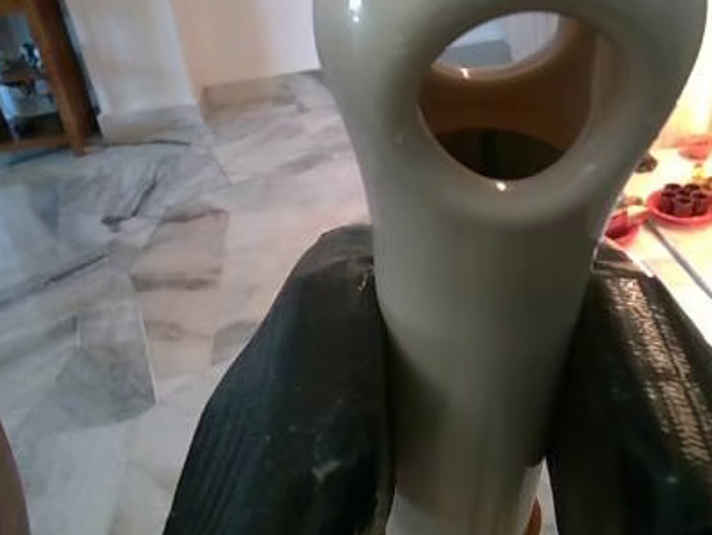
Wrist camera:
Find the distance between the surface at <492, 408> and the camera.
approximately 7.5 cm
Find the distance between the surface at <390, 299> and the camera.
approximately 7.1 cm
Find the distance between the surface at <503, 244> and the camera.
approximately 6.0 cm
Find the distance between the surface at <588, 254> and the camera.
approximately 6.7 cm
